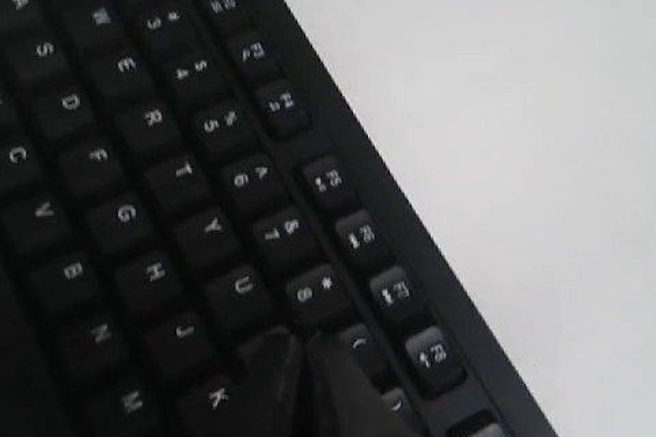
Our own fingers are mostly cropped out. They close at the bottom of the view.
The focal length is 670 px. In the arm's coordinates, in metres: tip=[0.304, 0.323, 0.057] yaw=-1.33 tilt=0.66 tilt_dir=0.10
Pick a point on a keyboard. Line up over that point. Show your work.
Keyboard: pixel (124, 179)
Going straight down, the gripper lands at: (273, 422)
Error right in the image ~ -0.043 m
Error up in the image ~ 0.064 m
Image right, in the arm's axes = (cos(yaw), sin(yaw)) = (cos(-1.33), sin(-1.33)) = (0.238, -0.971)
Image up, in the arm's axes = (-sin(yaw), cos(yaw)) = (0.971, 0.238)
Move = error right * image right + error up * image up = -0.043 * (0.238, -0.971) + 0.064 * (0.971, 0.238) = (0.052, 0.057) m
Target = tip + move = (0.304, 0.323) + (0.052, 0.057) = (0.356, 0.380) m
Distance to move = sqrt(0.052**2 + 0.057**2) = 0.077 m
Lined up to begin with (within 0.02 m)? 0.077 >= 0.02, so no
